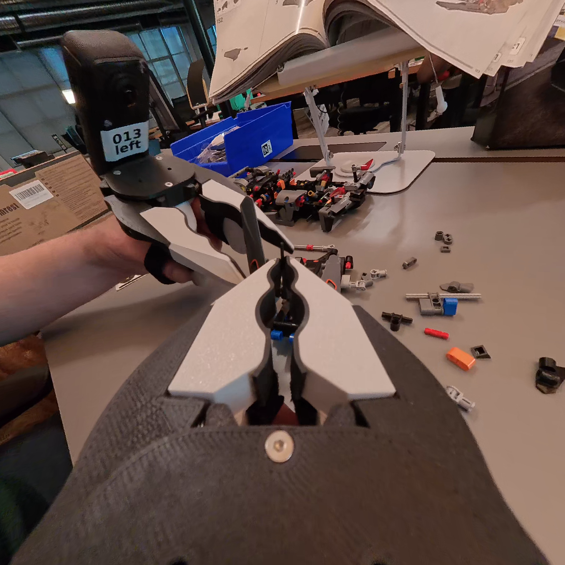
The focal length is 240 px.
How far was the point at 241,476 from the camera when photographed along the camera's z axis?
4.5cm

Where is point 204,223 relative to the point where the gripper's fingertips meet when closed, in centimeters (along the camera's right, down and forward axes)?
(-7.8, -4.4, 8.4)

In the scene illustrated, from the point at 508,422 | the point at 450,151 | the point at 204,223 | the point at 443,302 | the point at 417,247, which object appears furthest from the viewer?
the point at 450,151

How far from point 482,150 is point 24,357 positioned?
3.284 feet

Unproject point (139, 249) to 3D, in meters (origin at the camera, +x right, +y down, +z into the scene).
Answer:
(-0.134, -0.031, 0.222)

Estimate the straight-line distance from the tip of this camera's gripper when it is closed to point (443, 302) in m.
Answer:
0.14

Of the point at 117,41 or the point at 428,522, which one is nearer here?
the point at 428,522

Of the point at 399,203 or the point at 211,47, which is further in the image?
the point at 211,47

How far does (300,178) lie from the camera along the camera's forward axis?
48.6 centimetres

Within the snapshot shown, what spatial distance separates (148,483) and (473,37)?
1.342 feet

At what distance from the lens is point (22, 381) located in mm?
353

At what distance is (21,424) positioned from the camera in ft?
1.73

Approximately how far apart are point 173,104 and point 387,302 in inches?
217.04

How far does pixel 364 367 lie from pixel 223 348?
44 mm

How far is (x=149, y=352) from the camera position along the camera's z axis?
0.820 ft

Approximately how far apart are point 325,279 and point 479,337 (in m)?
0.13

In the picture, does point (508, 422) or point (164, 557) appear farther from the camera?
point (508, 422)

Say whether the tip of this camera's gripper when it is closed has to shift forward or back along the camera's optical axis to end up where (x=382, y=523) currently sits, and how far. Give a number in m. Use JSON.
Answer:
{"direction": "back", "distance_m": 0.112}

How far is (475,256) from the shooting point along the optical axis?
9.15 inches

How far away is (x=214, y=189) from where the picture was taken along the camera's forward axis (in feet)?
0.70

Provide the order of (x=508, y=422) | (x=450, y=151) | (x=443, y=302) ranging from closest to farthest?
(x=508, y=422) → (x=443, y=302) → (x=450, y=151)

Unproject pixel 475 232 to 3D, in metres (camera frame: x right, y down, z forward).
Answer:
(0.209, -0.054, 0.256)

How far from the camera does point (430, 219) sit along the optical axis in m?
0.29

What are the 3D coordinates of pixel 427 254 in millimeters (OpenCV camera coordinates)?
(153, -29, 251)

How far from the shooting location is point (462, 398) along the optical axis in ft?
0.48

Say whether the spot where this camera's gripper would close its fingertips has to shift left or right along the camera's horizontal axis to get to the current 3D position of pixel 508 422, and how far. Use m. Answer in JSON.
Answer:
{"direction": "right", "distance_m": 0.131}

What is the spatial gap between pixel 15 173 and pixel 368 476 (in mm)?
803
